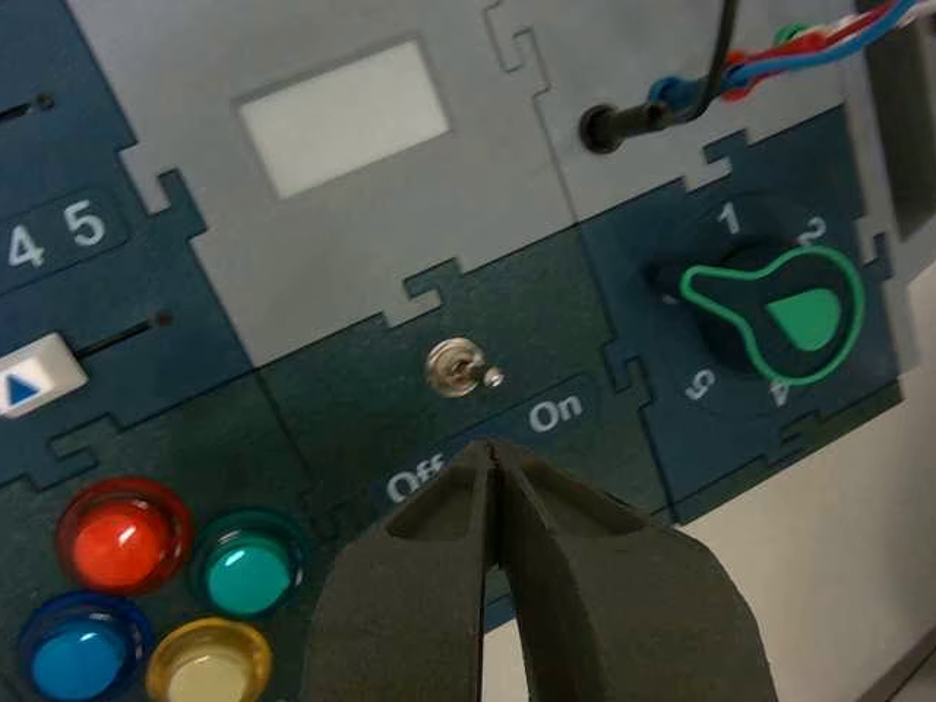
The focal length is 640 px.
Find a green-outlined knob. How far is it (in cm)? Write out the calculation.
Position in the image: (781, 300)
Edge pixels: (768, 251), (775, 381)
Size in pixels = √((775 - 768)² + (381 - 251)²) = 130 px
Real size ≈ 3.9 cm
Distance = focal length · real size / size in pixels = 640 · 3.9 / 130 = 19.2 cm
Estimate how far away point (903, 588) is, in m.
0.34
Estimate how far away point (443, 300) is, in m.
0.18
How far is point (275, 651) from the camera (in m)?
0.19
